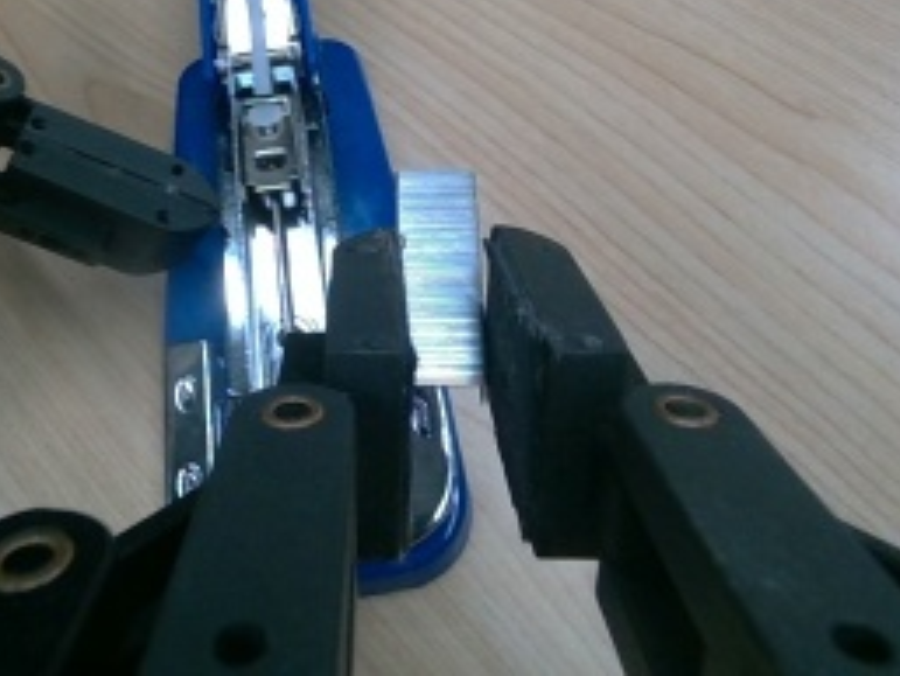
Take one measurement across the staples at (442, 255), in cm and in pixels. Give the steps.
Actual size ≈ 2.8 cm
Endpoints: (434, 170), (455, 386)
Size in the image = √((455 - 434)² + (386 - 170)²) = 217 px
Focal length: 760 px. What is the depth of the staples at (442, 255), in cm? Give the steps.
Depth = focal length · actual size / size in the image = 760 · 2.8 / 217 = 9.8 cm
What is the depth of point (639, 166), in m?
0.192
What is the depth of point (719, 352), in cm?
16.6
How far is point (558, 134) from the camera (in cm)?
19.8
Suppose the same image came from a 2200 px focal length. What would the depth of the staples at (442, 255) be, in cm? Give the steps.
Depth = focal length · actual size / size in the image = 2200 · 2.8 / 217 = 28.4 cm
